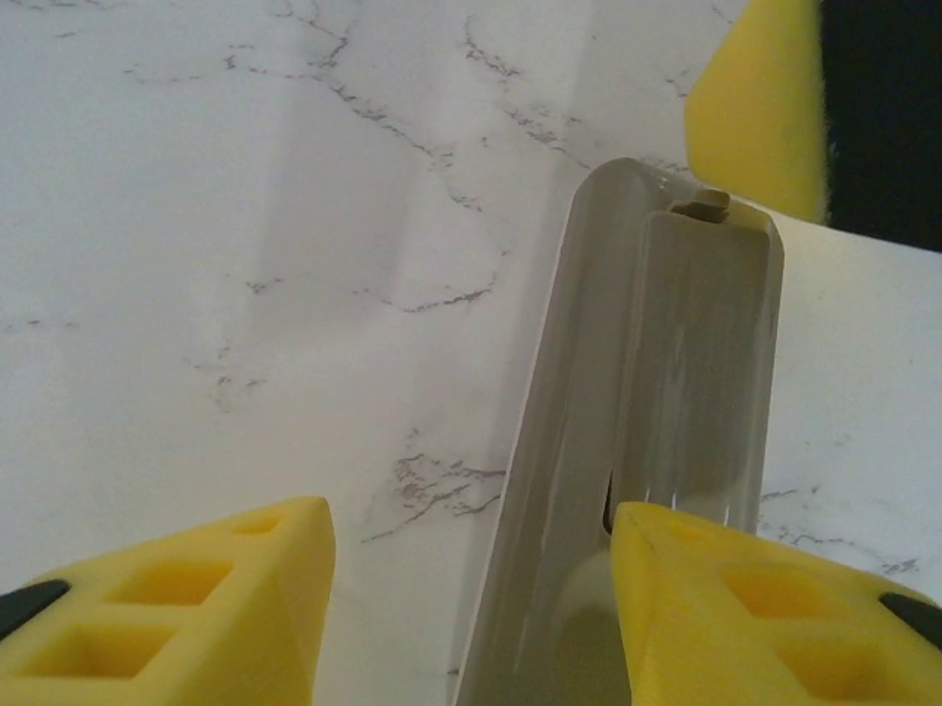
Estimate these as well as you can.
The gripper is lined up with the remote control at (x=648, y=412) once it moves 3.1 centimeters right and 1.3 centimeters up.
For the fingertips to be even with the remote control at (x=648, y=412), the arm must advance 1.6 centimeters.
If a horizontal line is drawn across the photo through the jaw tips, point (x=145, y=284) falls above it.
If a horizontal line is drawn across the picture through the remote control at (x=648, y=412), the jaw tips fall below it.
